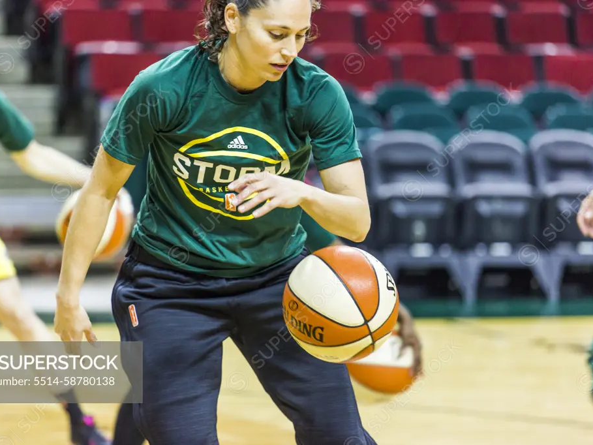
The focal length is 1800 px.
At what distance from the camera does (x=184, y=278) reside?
198 inches

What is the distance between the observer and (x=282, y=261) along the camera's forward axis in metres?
5.28

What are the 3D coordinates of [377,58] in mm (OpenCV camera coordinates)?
(886, -1796, 19740)

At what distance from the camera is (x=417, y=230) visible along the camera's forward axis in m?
15.2

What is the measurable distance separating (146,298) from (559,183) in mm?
11028

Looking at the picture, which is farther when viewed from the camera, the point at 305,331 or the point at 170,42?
the point at 170,42

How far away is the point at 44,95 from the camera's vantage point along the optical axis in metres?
18.8

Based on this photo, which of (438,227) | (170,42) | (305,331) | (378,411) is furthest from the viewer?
(170,42)

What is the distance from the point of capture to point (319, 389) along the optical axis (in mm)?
4977

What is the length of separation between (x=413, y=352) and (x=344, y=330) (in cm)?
168

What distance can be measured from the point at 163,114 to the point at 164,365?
66 cm

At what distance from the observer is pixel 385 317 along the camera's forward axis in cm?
495

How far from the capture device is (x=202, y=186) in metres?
4.89

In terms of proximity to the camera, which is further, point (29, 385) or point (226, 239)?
point (29, 385)

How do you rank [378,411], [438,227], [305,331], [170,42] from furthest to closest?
[170,42] > [438,227] > [378,411] > [305,331]

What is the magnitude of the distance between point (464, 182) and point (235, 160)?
1096 centimetres

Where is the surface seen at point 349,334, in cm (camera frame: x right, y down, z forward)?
(14, 30, 483)

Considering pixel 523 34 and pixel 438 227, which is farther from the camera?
pixel 523 34

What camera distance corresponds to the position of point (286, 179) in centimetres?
443

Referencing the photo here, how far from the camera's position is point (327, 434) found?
4926 mm

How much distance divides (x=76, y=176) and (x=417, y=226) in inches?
312

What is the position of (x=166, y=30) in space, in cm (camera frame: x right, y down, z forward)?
(-141, -206, 1943)

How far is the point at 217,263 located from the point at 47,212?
11.8m
